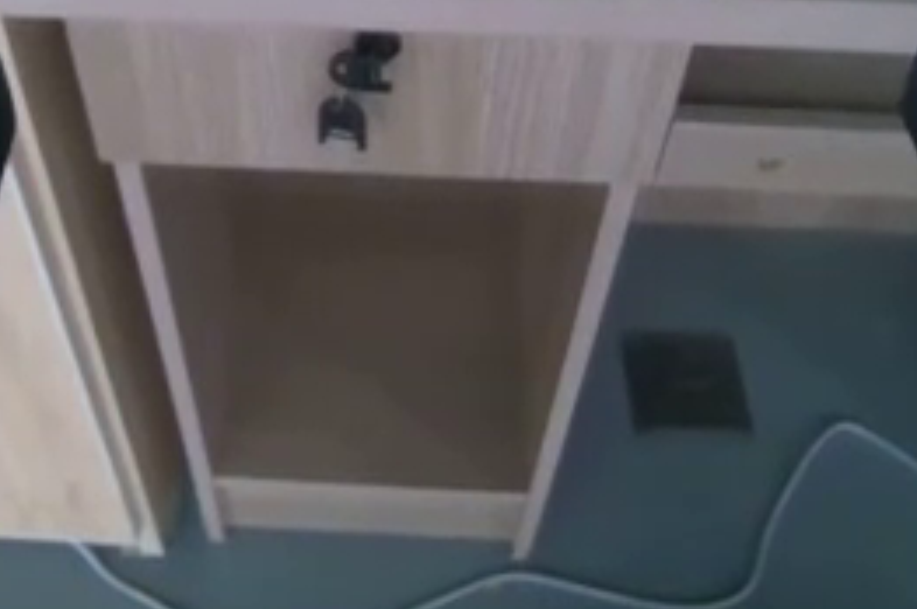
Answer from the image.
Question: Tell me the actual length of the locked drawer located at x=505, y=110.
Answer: Around 270 mm long.

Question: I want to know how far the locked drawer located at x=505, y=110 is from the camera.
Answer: About 538 mm.

